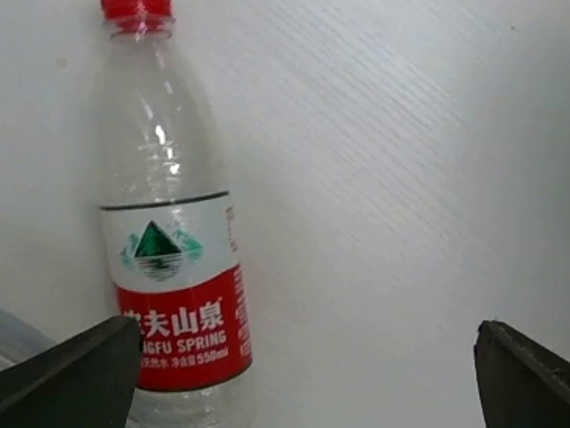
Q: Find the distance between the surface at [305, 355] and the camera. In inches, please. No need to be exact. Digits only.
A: 14
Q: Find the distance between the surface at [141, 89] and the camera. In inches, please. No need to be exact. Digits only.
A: 13
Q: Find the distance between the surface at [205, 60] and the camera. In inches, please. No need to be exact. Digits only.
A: 13
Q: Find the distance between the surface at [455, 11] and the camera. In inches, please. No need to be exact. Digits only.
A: 13
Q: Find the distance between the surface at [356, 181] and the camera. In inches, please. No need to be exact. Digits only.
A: 14
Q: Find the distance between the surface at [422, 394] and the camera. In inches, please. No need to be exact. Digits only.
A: 14
